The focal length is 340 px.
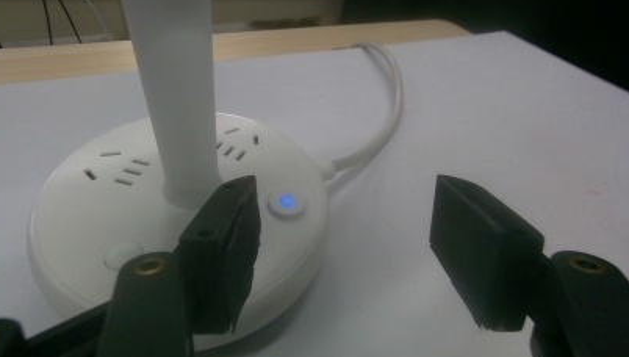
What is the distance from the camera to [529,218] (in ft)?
0.67

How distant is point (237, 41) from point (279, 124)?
17.4 centimetres

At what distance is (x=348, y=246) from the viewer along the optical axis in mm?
169

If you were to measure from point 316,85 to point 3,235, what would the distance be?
0.21 metres

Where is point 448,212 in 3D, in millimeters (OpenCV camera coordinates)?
(36, 9, 92)

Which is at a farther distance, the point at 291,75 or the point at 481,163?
the point at 291,75

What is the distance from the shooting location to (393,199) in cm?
19.8

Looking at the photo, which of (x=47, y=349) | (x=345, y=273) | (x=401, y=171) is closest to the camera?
(x=47, y=349)

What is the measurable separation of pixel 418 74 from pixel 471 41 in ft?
0.48

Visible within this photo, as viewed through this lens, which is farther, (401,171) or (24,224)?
(401,171)

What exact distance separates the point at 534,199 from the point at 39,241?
257 millimetres

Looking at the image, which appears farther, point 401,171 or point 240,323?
point 401,171

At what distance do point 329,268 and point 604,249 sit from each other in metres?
0.17

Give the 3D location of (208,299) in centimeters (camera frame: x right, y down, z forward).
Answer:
(-2.1, 2.4, 6.7)

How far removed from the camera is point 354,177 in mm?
206

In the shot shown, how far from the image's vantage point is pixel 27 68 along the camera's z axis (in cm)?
27.0

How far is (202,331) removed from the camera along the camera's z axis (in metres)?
0.07

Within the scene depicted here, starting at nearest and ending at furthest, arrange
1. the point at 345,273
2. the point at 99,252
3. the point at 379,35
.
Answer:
the point at 99,252, the point at 345,273, the point at 379,35

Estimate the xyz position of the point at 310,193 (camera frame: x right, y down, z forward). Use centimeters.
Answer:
(-0.2, 0.7, 15.0)

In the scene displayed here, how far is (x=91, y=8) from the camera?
1082 millimetres

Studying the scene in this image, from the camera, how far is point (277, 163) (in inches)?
6.29

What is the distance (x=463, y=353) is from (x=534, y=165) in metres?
0.17

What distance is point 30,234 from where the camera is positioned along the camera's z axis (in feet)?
0.38
